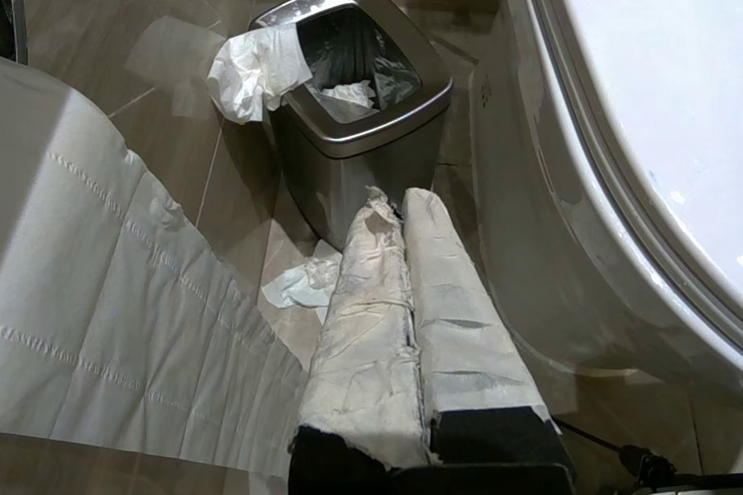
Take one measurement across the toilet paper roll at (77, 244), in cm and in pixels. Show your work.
Physical span ≈ 10.3 cm
Edges: (47, 437), (99, 110)
Span in the image = √((99 - 47)² + (437 - 110)²) = 331 px
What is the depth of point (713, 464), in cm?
65.7
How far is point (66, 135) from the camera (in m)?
0.156
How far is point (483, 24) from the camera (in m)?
0.999
